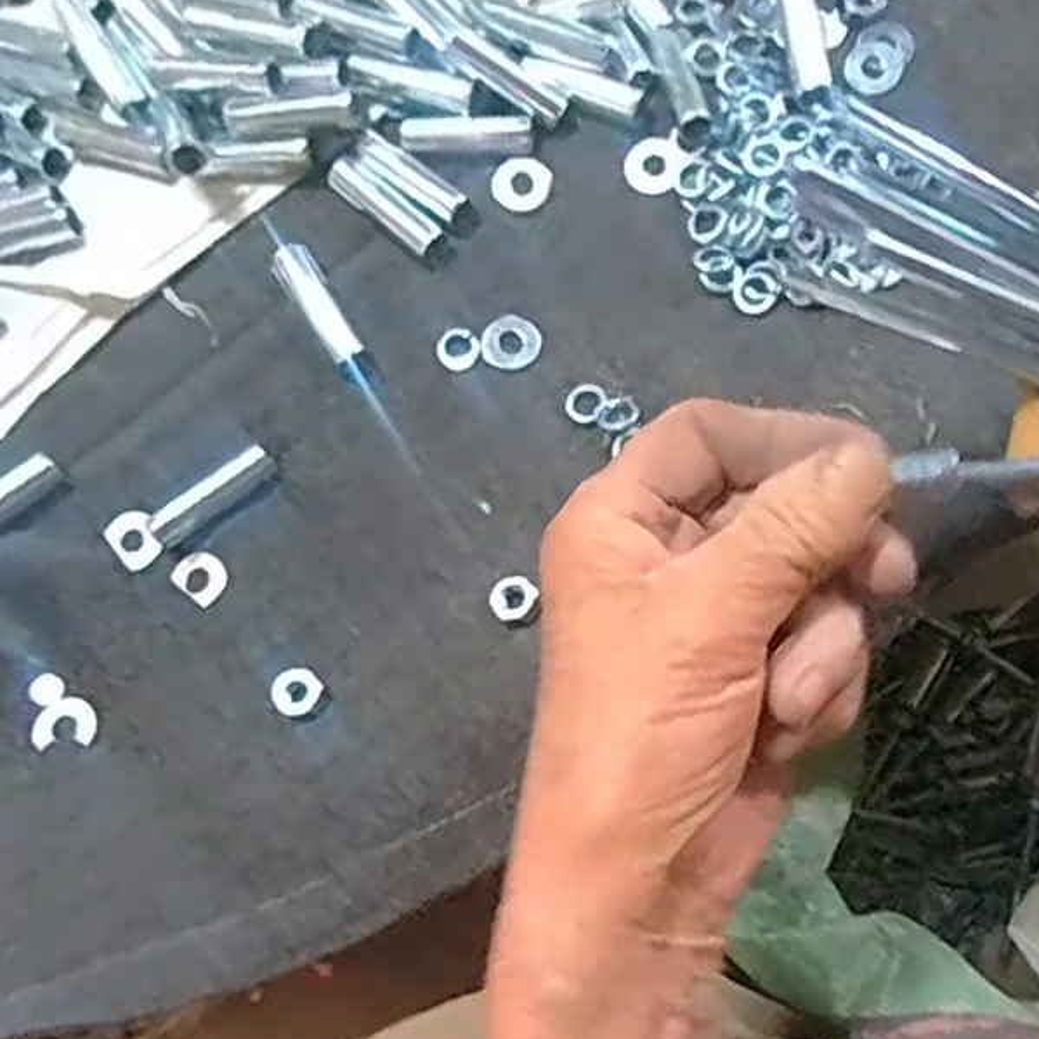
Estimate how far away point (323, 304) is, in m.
0.35
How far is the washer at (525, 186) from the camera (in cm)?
36.6
